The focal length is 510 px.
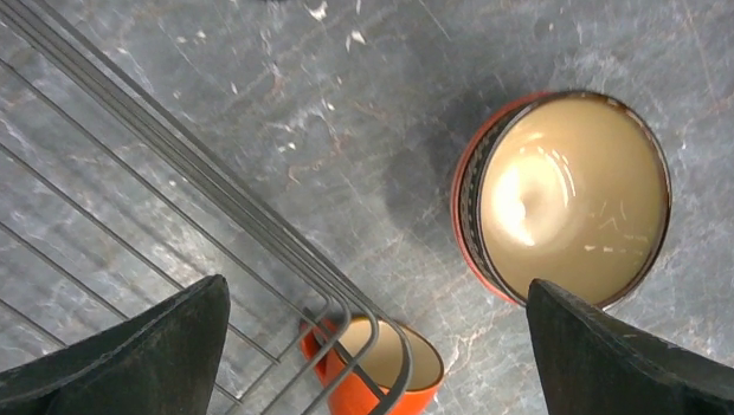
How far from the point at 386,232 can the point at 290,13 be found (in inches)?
5.33

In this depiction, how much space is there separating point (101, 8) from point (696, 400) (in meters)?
0.299

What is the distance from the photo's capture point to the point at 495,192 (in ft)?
0.940

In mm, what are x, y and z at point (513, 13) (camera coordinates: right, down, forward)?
(89, -118, 311)

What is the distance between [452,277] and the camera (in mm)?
322

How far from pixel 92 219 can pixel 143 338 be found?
20.8cm

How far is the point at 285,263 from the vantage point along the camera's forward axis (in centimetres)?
30.1

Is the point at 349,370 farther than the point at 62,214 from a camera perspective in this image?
No

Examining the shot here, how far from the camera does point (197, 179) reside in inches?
11.26

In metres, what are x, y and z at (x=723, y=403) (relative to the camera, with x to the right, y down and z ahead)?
(0.045, 0.025, 0.062)

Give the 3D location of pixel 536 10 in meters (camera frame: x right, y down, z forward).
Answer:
(0.104, -0.121, 0.314)

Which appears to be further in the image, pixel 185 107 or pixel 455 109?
pixel 455 109

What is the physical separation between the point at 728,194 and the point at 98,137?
41.1 cm

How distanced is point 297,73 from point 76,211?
5.49 inches

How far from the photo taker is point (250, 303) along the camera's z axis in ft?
0.982

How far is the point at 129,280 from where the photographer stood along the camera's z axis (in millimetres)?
285

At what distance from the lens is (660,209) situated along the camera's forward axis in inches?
10.23

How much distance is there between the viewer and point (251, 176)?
292mm

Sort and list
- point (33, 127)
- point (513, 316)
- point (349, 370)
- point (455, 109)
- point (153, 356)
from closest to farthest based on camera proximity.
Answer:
point (153, 356), point (349, 370), point (33, 127), point (455, 109), point (513, 316)

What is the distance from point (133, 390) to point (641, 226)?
25.9 centimetres

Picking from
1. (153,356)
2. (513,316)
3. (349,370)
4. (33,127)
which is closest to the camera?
(153,356)

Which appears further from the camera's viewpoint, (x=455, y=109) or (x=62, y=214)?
(x=455, y=109)

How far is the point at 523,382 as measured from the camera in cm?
34.1
